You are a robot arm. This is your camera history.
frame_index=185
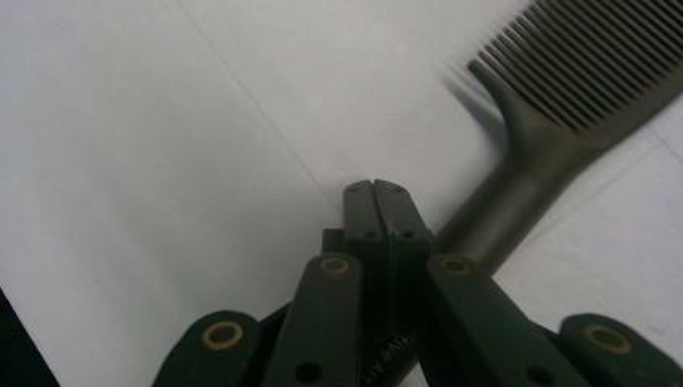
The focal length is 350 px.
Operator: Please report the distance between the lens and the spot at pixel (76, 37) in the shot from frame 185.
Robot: ~12.7 cm.
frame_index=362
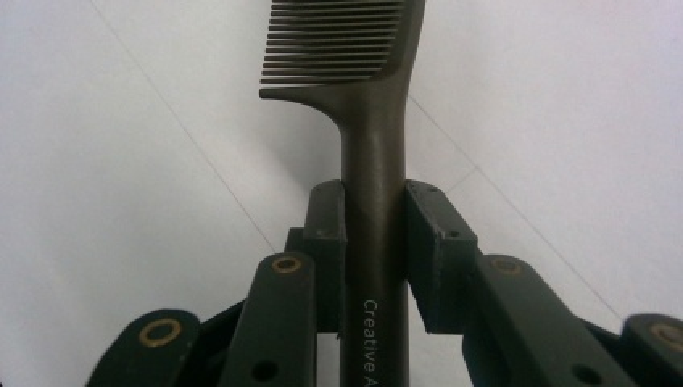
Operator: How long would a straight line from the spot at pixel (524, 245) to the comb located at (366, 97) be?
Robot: ~10.2 cm.
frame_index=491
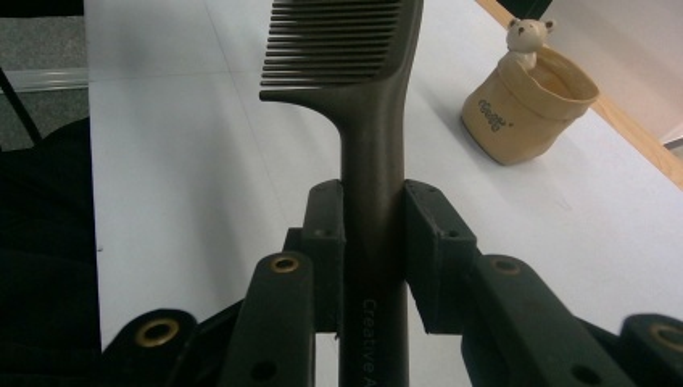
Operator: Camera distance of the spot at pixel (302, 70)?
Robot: ~9.4 cm.
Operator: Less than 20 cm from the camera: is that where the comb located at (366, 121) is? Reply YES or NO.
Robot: YES.
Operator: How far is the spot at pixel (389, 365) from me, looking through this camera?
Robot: ~8.3 cm.
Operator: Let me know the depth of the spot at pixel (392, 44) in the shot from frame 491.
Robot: ~9.2 cm.
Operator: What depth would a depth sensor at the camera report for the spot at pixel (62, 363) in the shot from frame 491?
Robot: ~16.7 cm.
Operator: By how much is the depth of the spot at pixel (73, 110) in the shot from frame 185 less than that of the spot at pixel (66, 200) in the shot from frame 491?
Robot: 16.5 cm.
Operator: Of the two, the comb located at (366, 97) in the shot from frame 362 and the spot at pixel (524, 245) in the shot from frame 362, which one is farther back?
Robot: The spot at pixel (524, 245) in the shot from frame 362.
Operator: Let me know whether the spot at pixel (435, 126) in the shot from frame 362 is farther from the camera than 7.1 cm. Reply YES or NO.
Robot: YES.
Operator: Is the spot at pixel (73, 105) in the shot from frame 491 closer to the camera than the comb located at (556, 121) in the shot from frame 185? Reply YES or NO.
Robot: NO.
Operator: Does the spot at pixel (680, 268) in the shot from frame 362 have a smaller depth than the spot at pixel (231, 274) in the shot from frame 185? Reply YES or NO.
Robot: NO.
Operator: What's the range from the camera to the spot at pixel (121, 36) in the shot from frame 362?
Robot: ~17.2 cm.
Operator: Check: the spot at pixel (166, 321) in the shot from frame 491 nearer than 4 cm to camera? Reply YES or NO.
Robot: NO.
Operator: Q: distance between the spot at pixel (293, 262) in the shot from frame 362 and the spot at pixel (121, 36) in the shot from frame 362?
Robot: ~16.7 cm.
